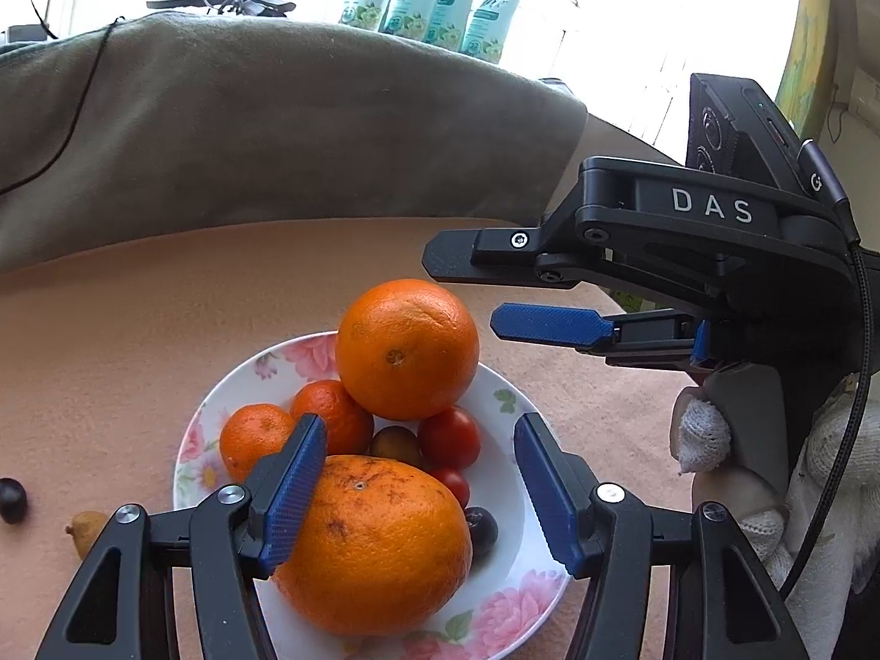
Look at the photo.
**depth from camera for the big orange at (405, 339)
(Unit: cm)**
14.1 centimeters.

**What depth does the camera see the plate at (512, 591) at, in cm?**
12.2 centimeters.

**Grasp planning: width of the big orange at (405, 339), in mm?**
60 millimeters.

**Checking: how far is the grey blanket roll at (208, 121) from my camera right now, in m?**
0.209 meters.

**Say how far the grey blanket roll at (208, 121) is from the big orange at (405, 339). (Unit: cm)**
21.9 centimeters.

